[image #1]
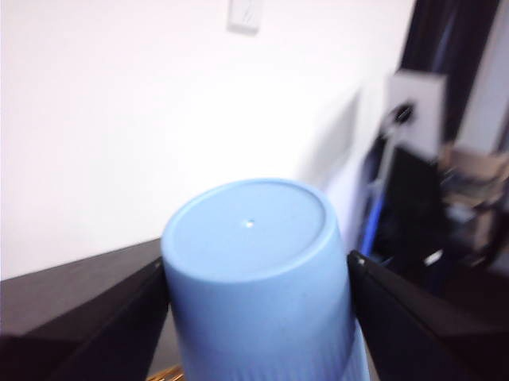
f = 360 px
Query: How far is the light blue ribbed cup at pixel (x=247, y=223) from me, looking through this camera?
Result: 11.2 cm
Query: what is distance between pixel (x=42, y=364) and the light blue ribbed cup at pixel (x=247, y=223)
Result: 6.3 cm
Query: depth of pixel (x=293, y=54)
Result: 89.3 cm
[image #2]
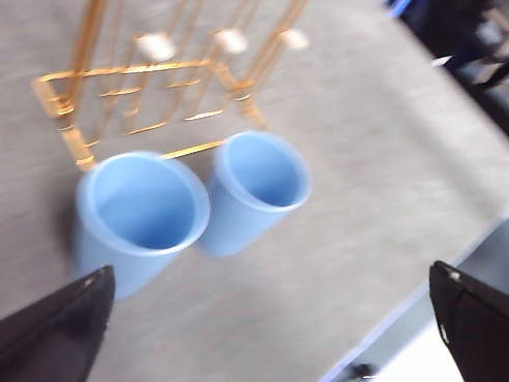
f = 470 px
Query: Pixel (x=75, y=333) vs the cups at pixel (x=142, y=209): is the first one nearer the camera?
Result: yes
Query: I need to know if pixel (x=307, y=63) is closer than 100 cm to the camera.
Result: yes
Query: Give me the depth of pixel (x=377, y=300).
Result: 51.2 cm
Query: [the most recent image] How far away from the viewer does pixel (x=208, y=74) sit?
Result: 60.2 cm
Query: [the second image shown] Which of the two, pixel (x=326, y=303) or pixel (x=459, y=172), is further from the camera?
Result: pixel (x=459, y=172)
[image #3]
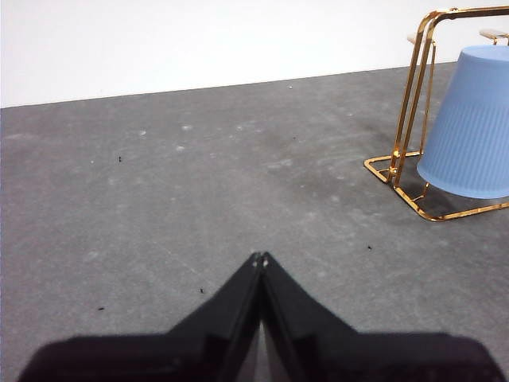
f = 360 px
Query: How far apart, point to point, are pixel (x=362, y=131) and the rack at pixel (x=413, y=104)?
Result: 16.9 cm
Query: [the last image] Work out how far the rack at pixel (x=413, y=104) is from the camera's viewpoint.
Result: 34.1 cm
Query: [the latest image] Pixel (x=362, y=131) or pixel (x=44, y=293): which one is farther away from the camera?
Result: pixel (x=362, y=131)
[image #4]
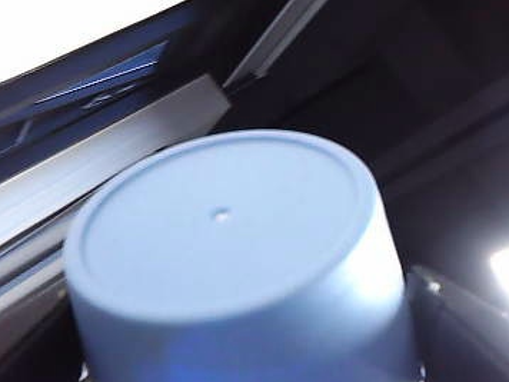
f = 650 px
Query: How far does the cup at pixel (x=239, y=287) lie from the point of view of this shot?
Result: 9.5 cm
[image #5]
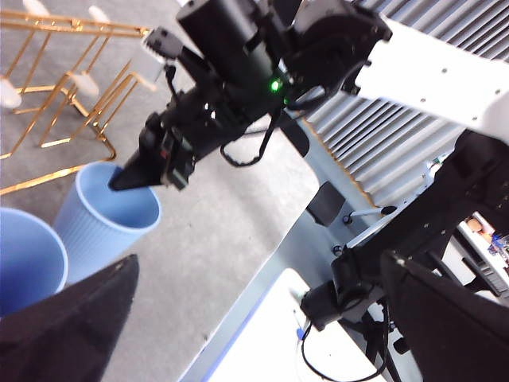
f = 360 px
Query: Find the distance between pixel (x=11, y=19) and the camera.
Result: 28.1 cm
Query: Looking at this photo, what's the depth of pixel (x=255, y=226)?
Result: 65.5 cm
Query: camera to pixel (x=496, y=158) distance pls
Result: 41.2 cm
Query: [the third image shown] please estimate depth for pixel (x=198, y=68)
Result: 68.9 cm
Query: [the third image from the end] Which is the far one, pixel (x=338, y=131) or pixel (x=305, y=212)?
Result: pixel (x=338, y=131)
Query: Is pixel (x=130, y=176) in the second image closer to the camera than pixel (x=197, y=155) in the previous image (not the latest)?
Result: no
